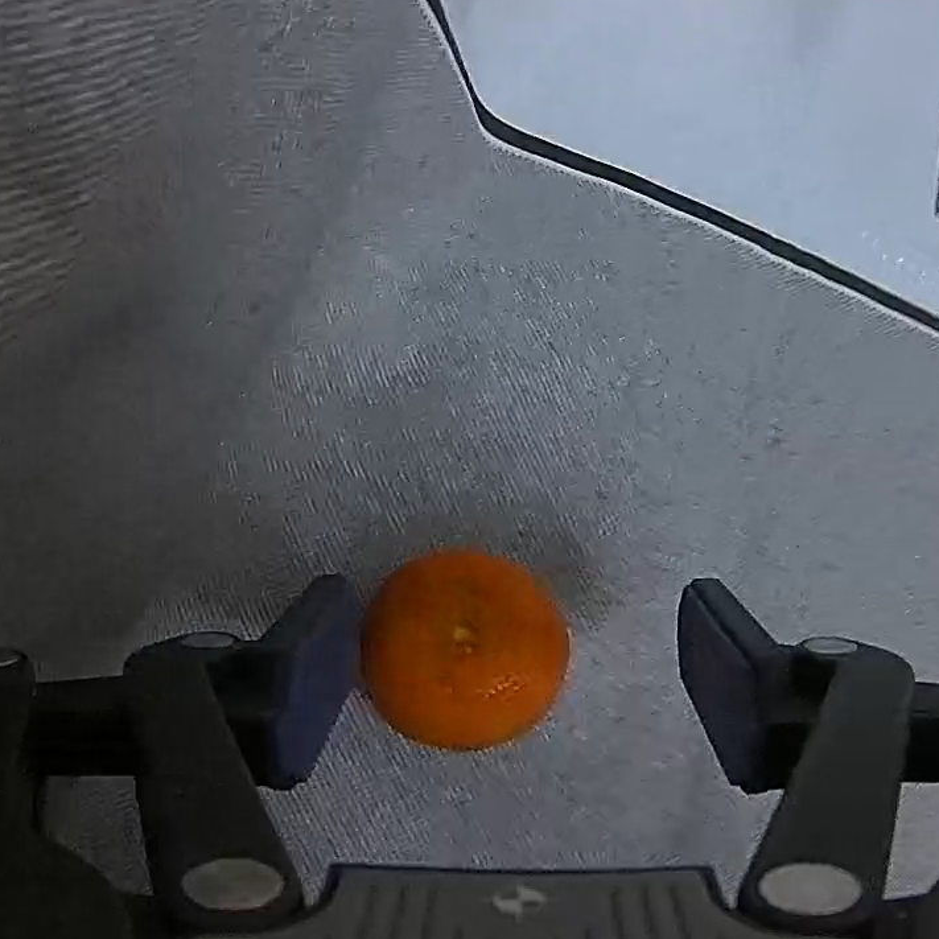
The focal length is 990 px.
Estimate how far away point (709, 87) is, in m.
0.265
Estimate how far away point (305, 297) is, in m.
0.197
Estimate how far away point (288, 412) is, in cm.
19.4
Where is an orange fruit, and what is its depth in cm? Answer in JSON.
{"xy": [464, 637], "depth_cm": 16.5}
